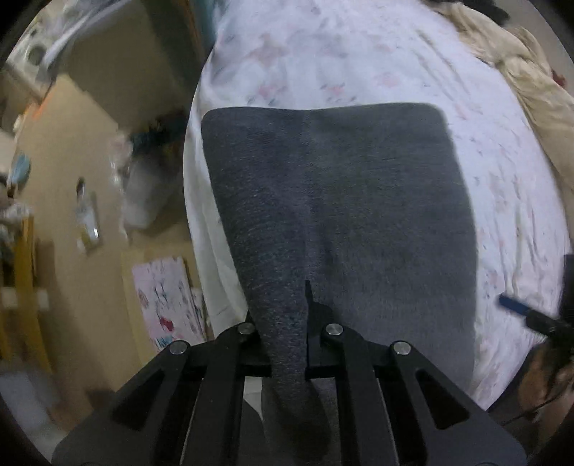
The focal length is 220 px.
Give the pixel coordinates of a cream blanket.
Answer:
(520, 72)

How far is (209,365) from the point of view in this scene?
0.188 ft

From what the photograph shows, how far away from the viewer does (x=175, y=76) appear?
257 mm

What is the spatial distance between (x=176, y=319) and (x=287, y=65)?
22.93 inches

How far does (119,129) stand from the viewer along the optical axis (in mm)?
563

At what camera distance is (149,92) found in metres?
0.45

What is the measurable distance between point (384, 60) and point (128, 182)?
0.74m

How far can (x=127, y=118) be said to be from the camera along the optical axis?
521 millimetres

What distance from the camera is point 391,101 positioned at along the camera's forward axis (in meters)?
0.25

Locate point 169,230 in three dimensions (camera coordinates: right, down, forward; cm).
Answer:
(-38.0, 0.0, 63.7)

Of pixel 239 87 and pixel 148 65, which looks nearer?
pixel 239 87

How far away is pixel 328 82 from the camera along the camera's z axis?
9.57 inches

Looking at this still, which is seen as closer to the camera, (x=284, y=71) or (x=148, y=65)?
(x=284, y=71)

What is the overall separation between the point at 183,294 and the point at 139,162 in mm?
419

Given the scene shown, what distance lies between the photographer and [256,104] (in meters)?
0.22

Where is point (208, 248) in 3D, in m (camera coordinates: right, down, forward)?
(-0.076, 0.018, 0.199)

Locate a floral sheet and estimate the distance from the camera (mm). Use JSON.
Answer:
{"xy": [358, 61], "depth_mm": 258}

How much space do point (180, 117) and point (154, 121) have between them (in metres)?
0.09

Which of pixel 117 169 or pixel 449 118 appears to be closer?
pixel 449 118
